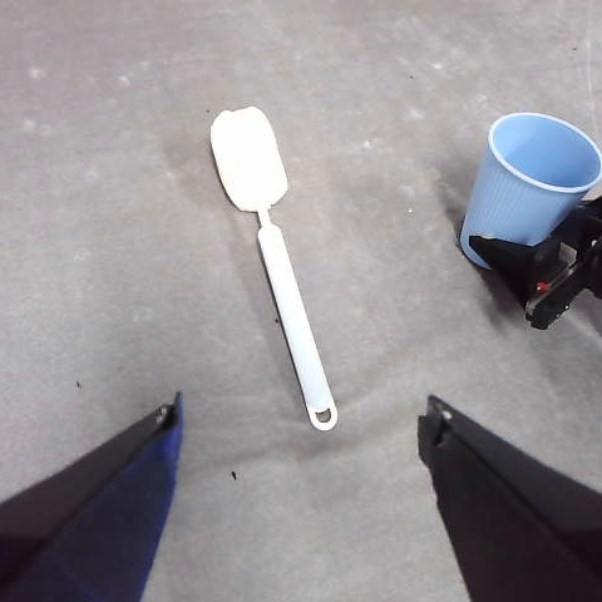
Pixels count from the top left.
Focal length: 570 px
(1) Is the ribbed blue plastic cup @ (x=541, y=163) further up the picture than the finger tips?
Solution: yes
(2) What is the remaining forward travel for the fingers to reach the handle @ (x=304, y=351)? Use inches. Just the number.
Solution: 10.0
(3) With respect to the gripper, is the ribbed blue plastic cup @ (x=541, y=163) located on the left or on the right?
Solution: right
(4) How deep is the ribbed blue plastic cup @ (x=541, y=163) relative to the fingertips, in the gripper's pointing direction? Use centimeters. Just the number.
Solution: 34.2
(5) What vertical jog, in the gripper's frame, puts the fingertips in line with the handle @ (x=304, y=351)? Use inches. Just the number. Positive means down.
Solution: 4.1
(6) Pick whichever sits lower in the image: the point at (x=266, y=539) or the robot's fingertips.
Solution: the point at (x=266, y=539)
